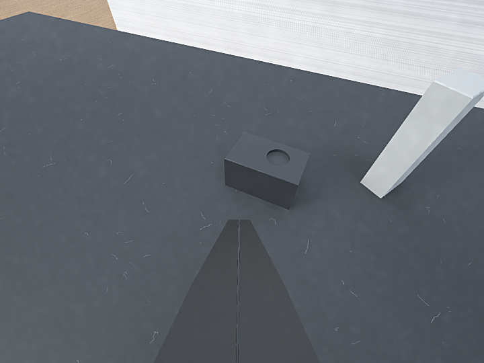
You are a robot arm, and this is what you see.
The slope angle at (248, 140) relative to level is 0 deg.
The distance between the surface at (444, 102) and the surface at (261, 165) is 0.132 m.
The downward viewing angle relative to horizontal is 52 deg.
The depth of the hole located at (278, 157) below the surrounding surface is 0.003 m.
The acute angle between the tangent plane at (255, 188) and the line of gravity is 0 deg.
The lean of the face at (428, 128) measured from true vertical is 0 deg.
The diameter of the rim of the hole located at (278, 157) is 0.021 m.
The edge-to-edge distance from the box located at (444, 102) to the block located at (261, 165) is 0.062 m.
